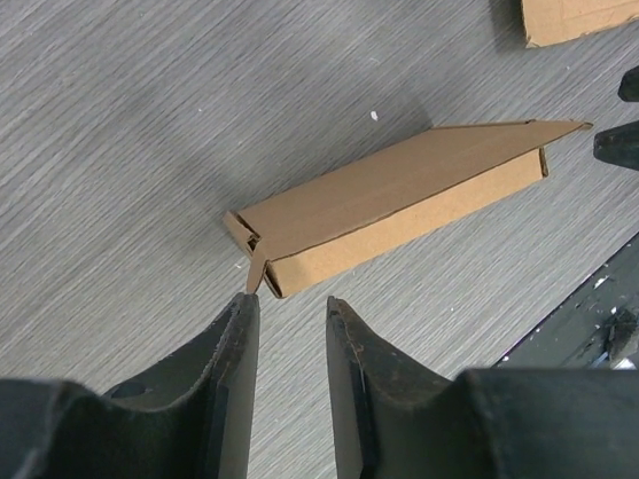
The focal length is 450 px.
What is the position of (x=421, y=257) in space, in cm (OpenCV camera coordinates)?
(6.4, 1.1, 28.5)

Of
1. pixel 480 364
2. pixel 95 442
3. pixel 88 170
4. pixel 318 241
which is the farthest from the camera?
pixel 480 364

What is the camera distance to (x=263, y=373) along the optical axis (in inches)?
10.53

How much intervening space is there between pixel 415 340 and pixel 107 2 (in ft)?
0.842

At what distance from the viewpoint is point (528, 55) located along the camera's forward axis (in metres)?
0.279

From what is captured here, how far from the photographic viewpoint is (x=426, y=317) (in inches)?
11.60

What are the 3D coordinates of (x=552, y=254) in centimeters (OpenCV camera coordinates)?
(16.0, 1.1, 31.4)

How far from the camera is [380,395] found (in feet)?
0.212

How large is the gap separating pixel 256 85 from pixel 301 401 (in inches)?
7.41

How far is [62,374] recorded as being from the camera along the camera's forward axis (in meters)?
0.233

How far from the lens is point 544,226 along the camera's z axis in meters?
0.308

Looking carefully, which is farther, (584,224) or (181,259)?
(584,224)

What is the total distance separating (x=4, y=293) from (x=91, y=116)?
0.099 meters

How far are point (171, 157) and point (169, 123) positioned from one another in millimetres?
17

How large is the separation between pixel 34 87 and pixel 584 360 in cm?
39.5

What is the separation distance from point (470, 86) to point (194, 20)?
0.527 ft

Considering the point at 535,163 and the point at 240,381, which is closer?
the point at 240,381

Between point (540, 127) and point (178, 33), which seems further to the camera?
point (178, 33)

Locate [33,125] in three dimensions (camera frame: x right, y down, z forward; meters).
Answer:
(-0.136, -0.054, 0.208)

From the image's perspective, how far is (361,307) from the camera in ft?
0.917

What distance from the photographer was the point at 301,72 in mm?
241

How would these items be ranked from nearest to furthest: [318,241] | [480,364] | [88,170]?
[318,241], [88,170], [480,364]

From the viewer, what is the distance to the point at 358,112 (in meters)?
0.254
